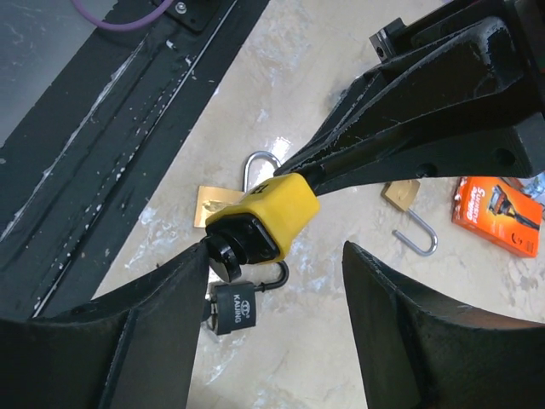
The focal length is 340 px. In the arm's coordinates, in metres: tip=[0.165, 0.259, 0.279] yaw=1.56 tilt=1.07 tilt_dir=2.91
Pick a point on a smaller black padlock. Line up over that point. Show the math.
Smaller black padlock: pixel (233, 300)
Spot straight below the gripper: (276, 249)
Error right in the image ≈ 0.041 m (measured in the arm's xy plane; from this camera angle, the point appears left of the landing spot)
Error up in the image ≈ -0.049 m
Image right, in the arm's axes = (cos(yaw), sin(yaw)) = (cos(1.56), sin(1.56)) = (0.011, 1.000)
Image up, in the arm's axes = (-sin(yaw), cos(yaw)) = (-1.000, 0.011)
Move = error right × image right + error up × image up = 0.041 × (0.011, 1.000) + (-0.049) × (-1.000, 0.011) = (0.049, 0.040) m
Target = tip + move = (0.165, 0.259) + (0.049, 0.040) = (0.214, 0.299) m
Length of the move = √(0.049² + 0.040²) = 0.063 m
Lined up to begin with (within 0.02 m)? 0.063 ≥ 0.02, so no
